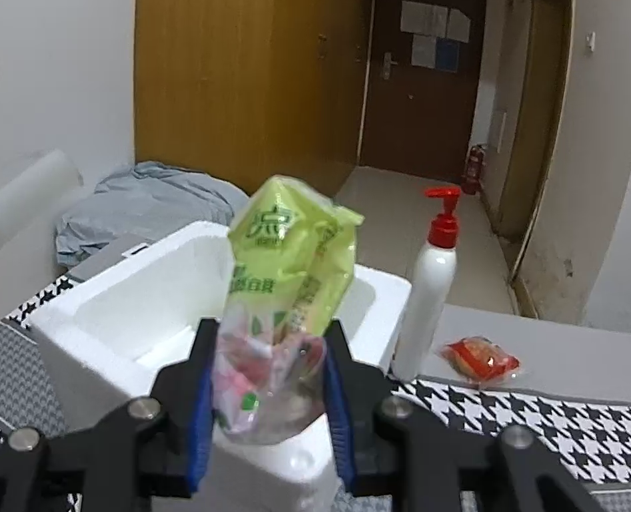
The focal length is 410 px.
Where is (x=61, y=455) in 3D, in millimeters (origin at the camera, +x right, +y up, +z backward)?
(-50, -43, -64)

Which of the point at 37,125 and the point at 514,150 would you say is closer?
the point at 37,125

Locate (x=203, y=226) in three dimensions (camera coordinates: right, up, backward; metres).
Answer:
(-0.089, 0.024, -0.318)

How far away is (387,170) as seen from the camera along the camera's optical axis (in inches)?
153.07

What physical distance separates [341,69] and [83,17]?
1.717 metres

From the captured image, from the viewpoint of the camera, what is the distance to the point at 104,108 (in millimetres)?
1298

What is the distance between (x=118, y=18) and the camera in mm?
1204

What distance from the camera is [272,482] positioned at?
0.464 feet

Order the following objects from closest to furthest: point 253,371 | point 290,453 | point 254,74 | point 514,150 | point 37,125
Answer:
point 253,371 → point 290,453 → point 37,125 → point 254,74 → point 514,150

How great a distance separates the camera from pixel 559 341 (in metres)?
0.481

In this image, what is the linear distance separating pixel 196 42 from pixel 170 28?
131 mm

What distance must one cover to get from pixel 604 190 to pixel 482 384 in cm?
124.3

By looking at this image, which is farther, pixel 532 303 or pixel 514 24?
pixel 514 24

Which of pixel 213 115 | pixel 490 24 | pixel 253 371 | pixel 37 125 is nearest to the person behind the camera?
pixel 253 371

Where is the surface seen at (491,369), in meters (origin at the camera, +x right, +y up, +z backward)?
(0.190, -0.123, -0.399)

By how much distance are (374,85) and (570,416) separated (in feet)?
11.951

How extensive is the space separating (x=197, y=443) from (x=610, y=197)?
1.531 metres

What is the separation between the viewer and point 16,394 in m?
0.306

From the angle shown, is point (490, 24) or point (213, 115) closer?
point (213, 115)

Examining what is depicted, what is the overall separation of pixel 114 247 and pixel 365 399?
1.944 ft

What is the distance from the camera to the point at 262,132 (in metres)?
1.393

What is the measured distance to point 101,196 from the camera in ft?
4.361

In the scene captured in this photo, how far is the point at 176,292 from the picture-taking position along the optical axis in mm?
294
